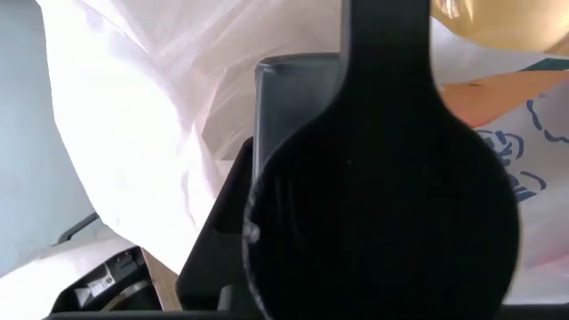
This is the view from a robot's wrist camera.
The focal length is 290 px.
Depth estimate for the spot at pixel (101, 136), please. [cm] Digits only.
14.2

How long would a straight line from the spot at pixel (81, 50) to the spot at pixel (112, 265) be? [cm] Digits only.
65.8

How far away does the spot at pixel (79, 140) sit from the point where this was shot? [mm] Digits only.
148

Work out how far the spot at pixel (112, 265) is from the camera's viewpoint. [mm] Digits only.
647

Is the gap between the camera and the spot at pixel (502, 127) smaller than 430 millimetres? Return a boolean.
true

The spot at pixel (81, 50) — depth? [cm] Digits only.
13.5

